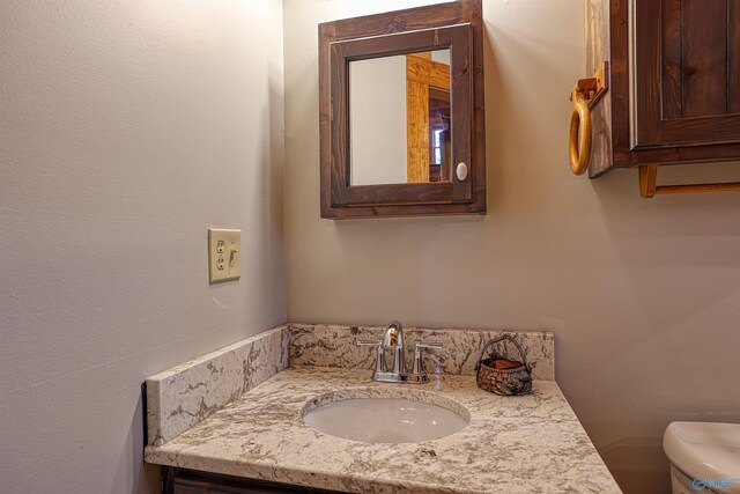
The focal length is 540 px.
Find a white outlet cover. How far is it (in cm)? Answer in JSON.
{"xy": [224, 255], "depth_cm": 120.2}
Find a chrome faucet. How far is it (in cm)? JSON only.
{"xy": [398, 358], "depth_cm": 131.4}
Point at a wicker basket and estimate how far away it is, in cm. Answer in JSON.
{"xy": [503, 376], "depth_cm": 119.0}
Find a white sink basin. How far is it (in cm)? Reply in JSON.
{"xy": [385, 417], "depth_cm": 123.3}
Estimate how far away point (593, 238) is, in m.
1.278
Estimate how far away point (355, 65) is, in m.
1.349
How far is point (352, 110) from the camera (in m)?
1.359
